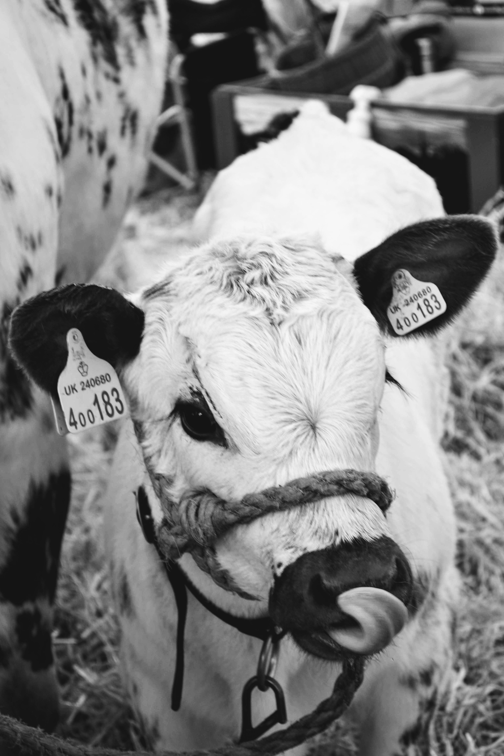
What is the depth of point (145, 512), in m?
1.379
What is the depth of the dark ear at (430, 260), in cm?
145.0
